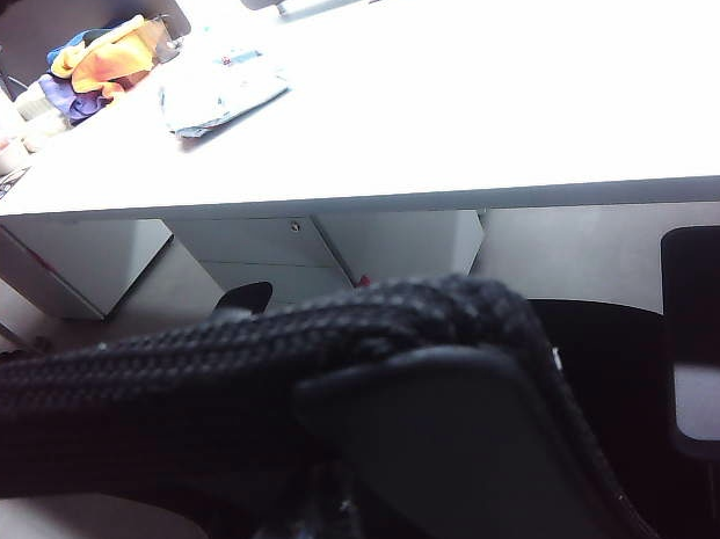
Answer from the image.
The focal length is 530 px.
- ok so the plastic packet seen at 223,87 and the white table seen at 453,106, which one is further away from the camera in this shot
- The plastic packet.
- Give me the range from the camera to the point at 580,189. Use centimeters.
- Approximately 43.7 centimeters.
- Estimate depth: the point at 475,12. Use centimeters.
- Approximately 79.5 centimeters.
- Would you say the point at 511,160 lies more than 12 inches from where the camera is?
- Yes.
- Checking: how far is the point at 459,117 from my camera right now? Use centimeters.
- Approximately 59.2 centimeters.
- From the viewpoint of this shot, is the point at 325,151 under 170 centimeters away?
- Yes.
